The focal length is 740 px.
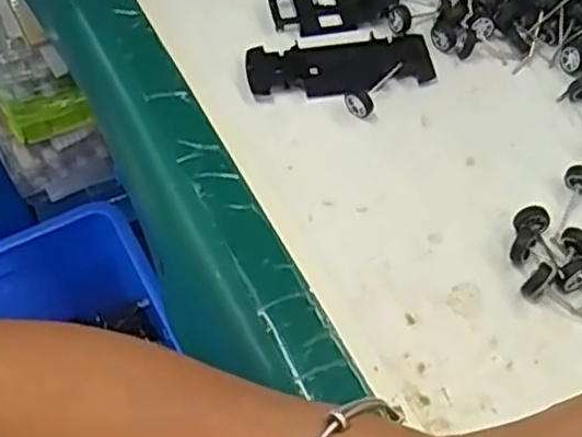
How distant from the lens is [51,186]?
1.035 meters

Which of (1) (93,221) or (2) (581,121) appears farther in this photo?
(1) (93,221)

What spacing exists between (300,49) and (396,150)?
108 millimetres

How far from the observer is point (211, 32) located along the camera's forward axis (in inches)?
20.70

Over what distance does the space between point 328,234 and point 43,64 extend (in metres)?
0.561

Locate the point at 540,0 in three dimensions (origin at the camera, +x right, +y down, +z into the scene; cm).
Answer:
(17.7, -15.4, 51.5)

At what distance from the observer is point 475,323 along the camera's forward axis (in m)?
0.394

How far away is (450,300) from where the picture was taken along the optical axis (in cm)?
40.2

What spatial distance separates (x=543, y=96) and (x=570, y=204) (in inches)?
3.66

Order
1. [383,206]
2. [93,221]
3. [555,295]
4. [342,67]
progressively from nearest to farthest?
1. [555,295]
2. [383,206]
3. [342,67]
4. [93,221]

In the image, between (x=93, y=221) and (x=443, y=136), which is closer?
(x=443, y=136)

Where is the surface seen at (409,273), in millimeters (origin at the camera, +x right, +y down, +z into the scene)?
(67, 31, 415)

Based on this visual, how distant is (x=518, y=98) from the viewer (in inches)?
19.47

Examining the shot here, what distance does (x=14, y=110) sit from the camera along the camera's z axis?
0.904 meters

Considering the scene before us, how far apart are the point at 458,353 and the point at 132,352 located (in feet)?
0.567

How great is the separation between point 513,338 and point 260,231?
153 millimetres

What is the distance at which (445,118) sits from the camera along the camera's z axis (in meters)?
0.484

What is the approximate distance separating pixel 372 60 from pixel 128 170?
608mm

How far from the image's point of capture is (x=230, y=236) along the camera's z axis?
0.433m

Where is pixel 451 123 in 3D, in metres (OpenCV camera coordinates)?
(0.105, -0.062, 0.482)

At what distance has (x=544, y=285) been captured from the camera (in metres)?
0.395

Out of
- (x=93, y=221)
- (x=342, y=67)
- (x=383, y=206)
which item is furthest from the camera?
(x=93, y=221)
